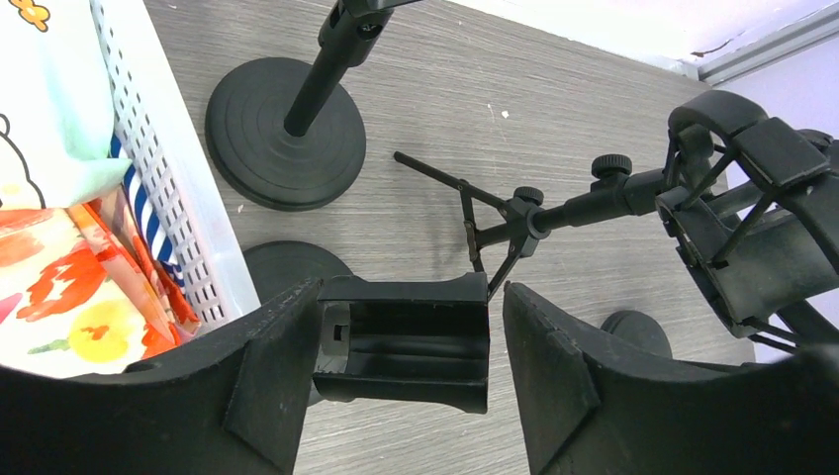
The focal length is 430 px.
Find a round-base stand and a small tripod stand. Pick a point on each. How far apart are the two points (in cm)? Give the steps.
Round-base stand: at (289, 172), depth: about 29.3 cm
Small tripod stand: at (621, 195), depth: about 22.8 cm
Gap in the image plane: about 19.9 cm
Depth gap = 29.3 - 22.8 = 6.5 cm
Straight-line distance = sqrt(gap in the image plane^2 + depth gap^2) = sqrt(19.9^2 + 6.5^2) = 20.9 cm
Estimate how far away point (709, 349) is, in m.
0.516
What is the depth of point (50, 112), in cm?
19.8
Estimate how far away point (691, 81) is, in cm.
58.6
